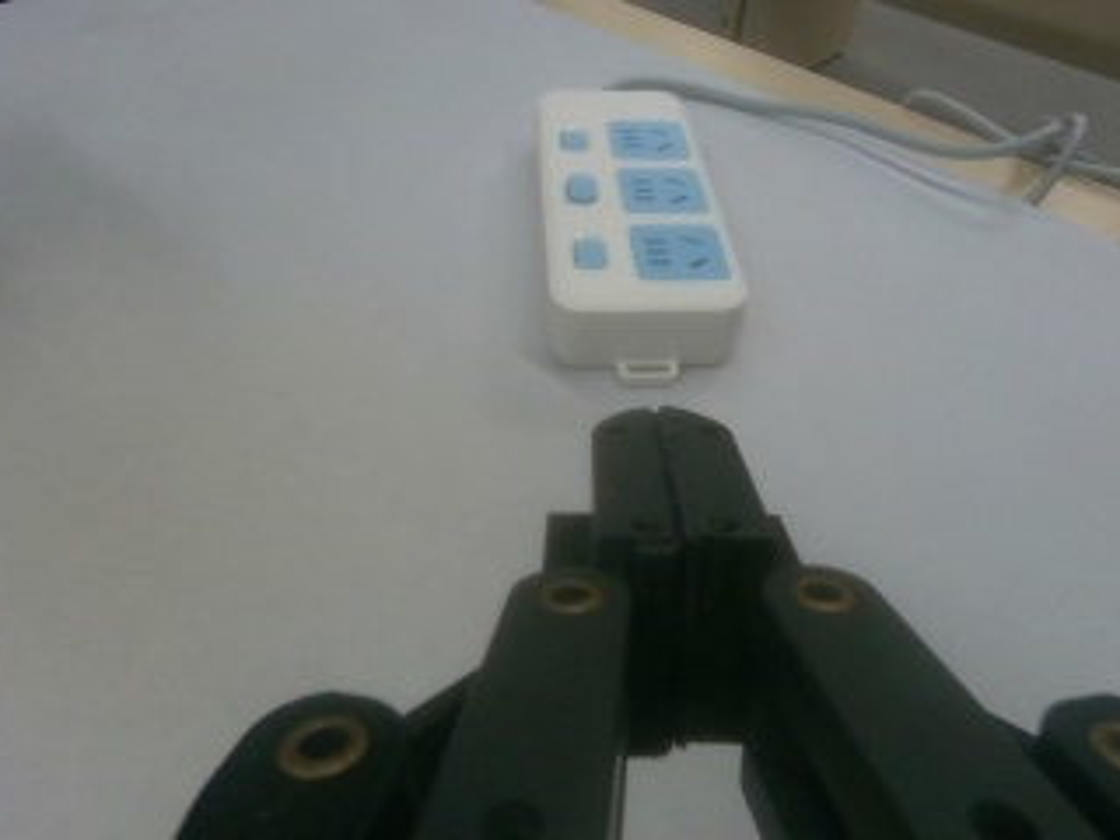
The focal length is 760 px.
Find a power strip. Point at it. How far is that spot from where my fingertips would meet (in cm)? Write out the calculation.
Where the fingertips would meet: at (647, 464), depth ≈ 11.2 cm
Power strip: at (631, 225), depth ≈ 29.1 cm
Forward = object depth − fingertip depth = 29.1 − 11.2 = 17.9 cm
Right of the fingertips ≈ 0.8 cm
Down from the fingertips ≈ -8.1 cm
Distance = √(forward² + right² + down²) = √(17.9² + 0.8² + (-8.1)²) = 19.7 cm
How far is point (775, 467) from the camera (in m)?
0.255
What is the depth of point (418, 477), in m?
0.244
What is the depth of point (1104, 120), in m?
1.895
